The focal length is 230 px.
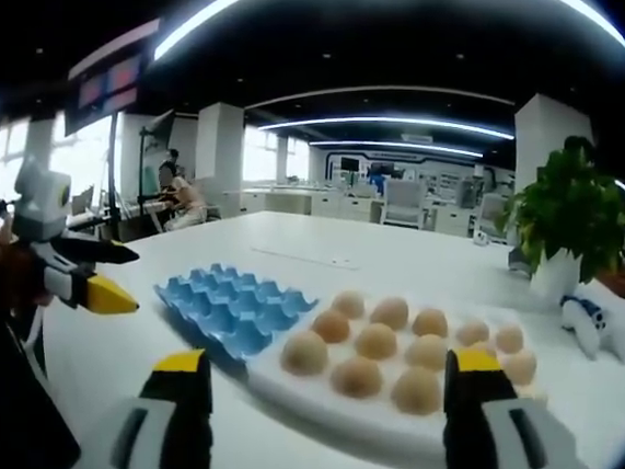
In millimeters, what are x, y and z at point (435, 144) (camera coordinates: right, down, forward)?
(3117, -2396, 5013)

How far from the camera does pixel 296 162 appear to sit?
18.511ft

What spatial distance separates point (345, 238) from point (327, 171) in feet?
17.84

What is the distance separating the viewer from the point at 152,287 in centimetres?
34.3

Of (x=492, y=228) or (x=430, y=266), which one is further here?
(x=492, y=228)

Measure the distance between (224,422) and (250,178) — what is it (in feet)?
18.79

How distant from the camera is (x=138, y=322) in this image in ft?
0.78

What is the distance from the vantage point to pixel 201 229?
80.6 centimetres

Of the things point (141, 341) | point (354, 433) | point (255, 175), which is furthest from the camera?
point (255, 175)

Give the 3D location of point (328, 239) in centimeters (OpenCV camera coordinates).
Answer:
(5.1, 1.5, 71.0)

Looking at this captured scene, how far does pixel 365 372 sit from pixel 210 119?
15.418 ft

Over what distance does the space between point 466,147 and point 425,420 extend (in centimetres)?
655.6

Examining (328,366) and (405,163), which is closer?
(328,366)

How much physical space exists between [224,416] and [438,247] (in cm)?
72.4

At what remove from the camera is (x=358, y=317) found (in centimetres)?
24.3

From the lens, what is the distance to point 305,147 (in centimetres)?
571.0

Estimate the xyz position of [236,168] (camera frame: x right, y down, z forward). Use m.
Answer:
(-1.540, -1.349, 4.361)

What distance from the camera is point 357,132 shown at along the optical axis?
213.85 inches

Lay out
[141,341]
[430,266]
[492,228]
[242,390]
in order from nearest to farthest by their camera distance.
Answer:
[242,390] < [141,341] < [430,266] < [492,228]

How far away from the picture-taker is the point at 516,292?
0.33 m

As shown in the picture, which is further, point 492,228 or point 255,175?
point 255,175

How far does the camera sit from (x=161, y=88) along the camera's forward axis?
2717mm

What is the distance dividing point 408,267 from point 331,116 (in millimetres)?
4957
